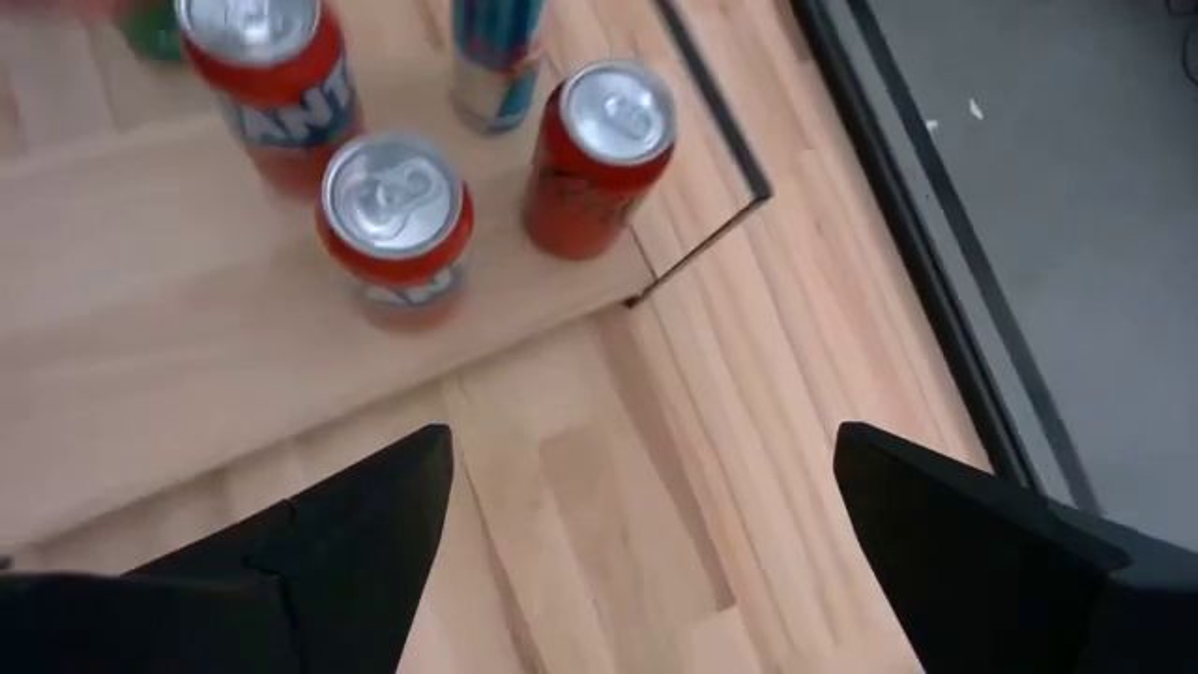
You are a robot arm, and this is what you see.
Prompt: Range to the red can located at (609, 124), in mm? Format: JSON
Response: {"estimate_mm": 275}

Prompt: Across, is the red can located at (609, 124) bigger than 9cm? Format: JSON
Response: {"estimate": false}

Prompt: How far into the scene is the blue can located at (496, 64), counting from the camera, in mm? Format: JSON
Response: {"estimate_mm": 327}

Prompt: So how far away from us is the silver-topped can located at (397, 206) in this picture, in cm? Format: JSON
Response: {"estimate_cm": 24.6}

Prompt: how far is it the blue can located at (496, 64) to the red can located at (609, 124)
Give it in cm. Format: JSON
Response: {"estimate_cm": 9.4}

